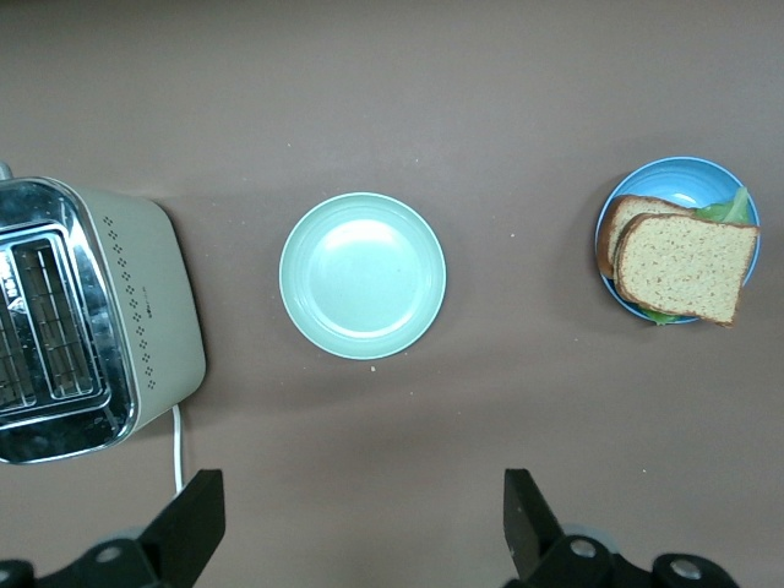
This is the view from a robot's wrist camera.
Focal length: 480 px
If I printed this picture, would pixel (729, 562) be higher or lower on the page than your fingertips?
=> lower
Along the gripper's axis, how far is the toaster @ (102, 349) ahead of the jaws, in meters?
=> 0.248 m
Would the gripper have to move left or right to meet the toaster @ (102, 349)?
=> left
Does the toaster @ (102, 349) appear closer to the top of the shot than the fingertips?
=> yes
